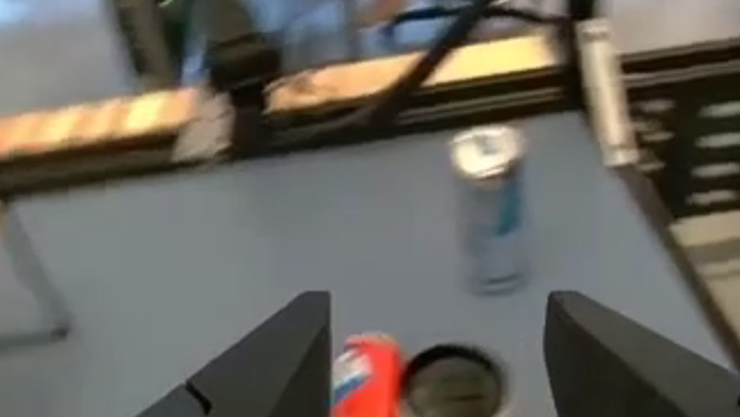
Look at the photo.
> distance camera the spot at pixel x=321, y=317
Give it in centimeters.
approx. 9.6 cm
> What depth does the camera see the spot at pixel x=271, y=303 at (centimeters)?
approx. 62.6 cm
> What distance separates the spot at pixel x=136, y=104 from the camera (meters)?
approx. 0.890 m
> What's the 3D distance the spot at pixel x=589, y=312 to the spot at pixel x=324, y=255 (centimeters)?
approx. 57.3 cm
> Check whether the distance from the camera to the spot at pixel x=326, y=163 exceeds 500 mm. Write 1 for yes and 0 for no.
1
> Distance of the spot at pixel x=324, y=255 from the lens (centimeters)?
approx. 66.4 cm
